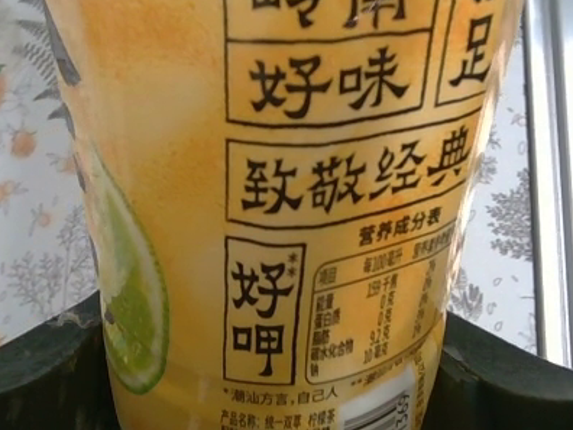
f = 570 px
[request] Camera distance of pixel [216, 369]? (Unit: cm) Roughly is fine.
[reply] about 8 centimeters
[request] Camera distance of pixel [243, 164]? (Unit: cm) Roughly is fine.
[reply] about 6 centimeters
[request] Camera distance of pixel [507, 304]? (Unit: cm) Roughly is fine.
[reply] about 33 centimeters
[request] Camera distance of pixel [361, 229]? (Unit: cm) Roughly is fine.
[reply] about 7 centimeters
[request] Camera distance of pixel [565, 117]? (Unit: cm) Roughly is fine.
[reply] about 34 centimeters
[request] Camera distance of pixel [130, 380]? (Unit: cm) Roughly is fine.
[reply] about 8 centimeters
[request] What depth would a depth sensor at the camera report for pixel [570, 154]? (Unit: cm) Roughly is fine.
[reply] about 34 centimeters
